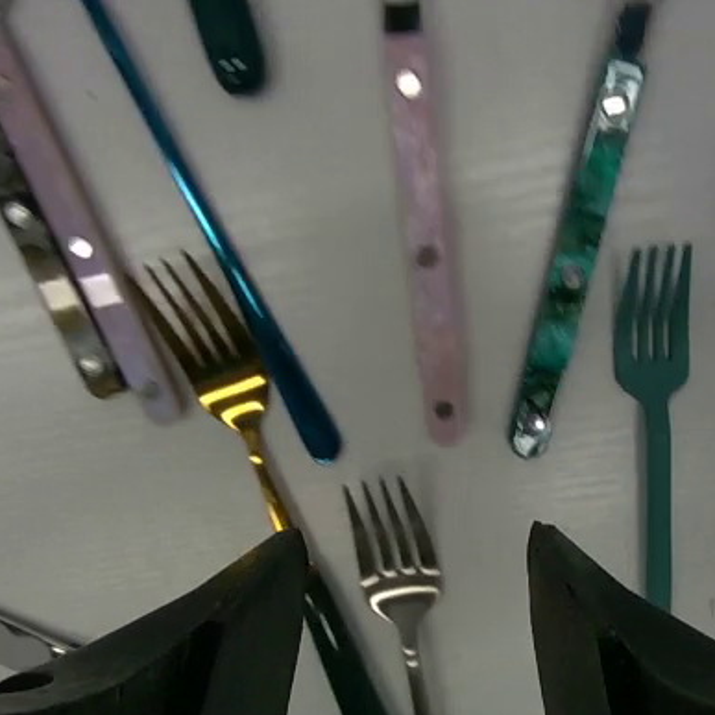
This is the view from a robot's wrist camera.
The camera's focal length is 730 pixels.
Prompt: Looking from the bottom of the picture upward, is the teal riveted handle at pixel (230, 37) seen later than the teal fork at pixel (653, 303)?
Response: yes

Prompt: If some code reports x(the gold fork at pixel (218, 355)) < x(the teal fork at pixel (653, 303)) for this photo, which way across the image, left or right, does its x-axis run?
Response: right

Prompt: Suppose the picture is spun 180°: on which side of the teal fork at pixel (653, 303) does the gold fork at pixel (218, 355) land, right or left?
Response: right

